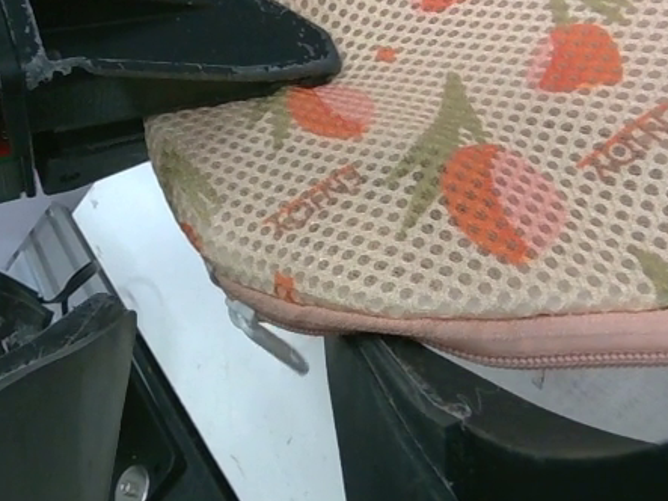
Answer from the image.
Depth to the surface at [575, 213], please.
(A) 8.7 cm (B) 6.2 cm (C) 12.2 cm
C
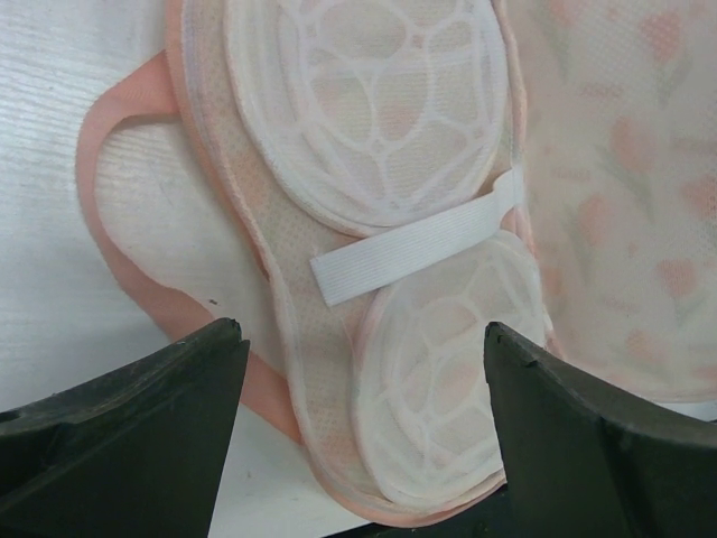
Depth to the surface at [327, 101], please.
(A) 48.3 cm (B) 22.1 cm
B
